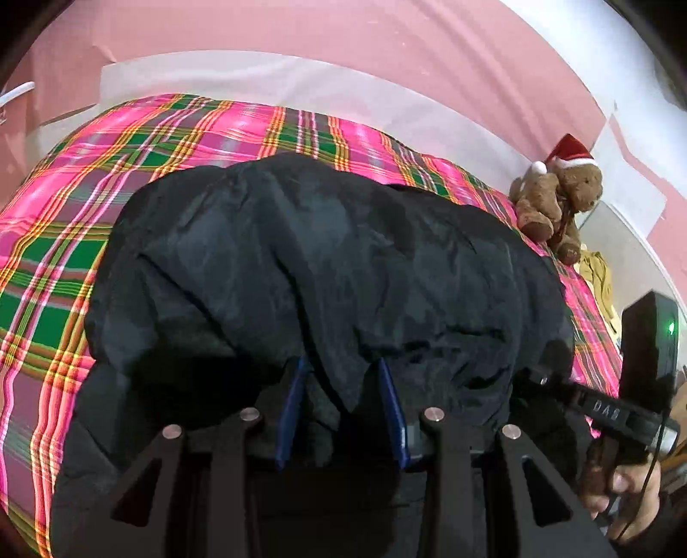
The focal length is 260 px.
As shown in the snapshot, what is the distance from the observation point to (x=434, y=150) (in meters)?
0.670

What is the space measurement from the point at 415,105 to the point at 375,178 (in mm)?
358

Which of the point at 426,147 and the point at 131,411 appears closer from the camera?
the point at 131,411

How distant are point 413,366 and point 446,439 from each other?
62 mm

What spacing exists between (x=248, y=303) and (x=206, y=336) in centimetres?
2.6

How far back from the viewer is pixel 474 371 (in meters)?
0.135

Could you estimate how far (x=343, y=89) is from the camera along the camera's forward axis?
52.0 centimetres

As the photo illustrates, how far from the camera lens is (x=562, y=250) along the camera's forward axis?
0.654 meters

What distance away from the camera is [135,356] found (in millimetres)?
96

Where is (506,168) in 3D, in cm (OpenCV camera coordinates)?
(57.8, -43.5, 70.9)

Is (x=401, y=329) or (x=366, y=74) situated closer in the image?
(x=401, y=329)

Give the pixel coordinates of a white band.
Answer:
(301, 82)

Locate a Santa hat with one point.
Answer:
(569, 150)

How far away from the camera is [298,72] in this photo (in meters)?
0.470

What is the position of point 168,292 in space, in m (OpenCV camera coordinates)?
(-0.084, 0.000, 0.111)

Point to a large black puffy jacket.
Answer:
(326, 266)

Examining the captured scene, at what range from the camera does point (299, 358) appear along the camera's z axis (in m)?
0.105

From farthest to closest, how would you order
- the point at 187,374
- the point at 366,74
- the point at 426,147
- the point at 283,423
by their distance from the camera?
the point at 426,147
the point at 366,74
the point at 187,374
the point at 283,423

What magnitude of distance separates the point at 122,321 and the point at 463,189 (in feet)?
2.391

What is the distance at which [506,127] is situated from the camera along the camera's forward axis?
586 millimetres
